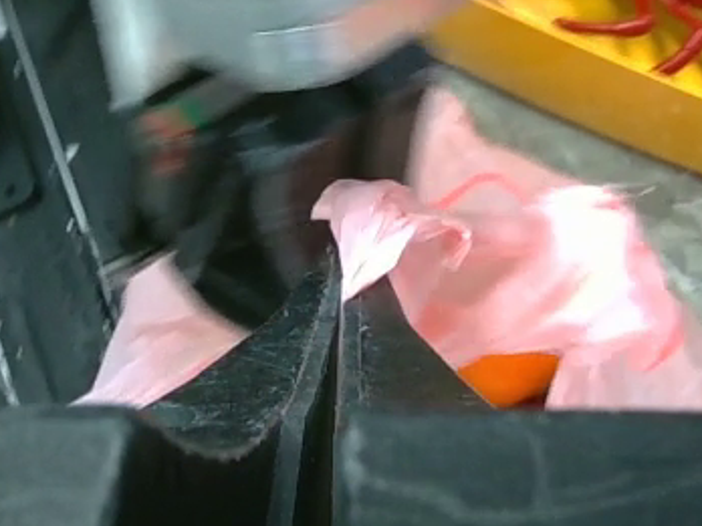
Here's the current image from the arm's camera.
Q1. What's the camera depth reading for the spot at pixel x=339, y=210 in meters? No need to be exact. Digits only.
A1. 0.16

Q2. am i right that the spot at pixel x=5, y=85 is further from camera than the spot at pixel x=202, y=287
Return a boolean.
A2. true

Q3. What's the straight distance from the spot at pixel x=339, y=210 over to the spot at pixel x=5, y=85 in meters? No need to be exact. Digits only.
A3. 0.41

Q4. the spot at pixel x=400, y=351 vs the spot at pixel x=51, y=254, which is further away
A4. spot at pixel x=51, y=254

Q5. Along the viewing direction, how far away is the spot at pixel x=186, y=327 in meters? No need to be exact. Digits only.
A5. 0.24

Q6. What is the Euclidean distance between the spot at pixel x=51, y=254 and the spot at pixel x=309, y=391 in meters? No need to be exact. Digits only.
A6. 0.43

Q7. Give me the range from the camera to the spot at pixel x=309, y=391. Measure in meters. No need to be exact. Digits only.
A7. 0.09

